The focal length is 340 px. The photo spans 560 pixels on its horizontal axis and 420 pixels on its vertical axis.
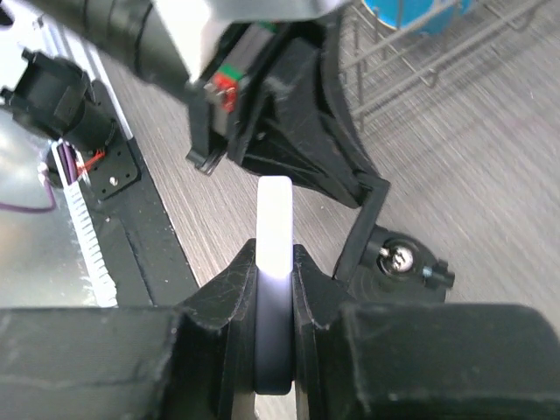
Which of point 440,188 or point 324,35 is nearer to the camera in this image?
point 324,35

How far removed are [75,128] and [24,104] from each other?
72mm

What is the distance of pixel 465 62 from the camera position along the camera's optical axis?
405 mm

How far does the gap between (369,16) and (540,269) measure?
356 millimetres

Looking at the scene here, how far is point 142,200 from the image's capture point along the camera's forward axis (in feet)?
1.49

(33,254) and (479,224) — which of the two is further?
(33,254)

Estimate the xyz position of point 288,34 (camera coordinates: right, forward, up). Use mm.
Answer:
(2, 121, 62)

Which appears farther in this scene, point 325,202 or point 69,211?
point 69,211

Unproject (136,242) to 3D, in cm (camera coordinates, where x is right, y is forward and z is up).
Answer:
(-18.7, 44.0, -4.3)

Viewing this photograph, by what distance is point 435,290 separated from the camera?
20.5cm

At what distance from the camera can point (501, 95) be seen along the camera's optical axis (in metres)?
0.38

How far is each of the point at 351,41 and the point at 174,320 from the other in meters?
0.48

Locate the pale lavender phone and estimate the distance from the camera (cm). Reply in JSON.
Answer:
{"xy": [274, 214], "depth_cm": 11.3}

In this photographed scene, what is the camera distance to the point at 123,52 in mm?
146

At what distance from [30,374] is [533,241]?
0.41 metres

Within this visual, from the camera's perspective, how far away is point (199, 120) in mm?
147

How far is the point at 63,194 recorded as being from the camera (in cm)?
49.0

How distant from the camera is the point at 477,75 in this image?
39.7cm
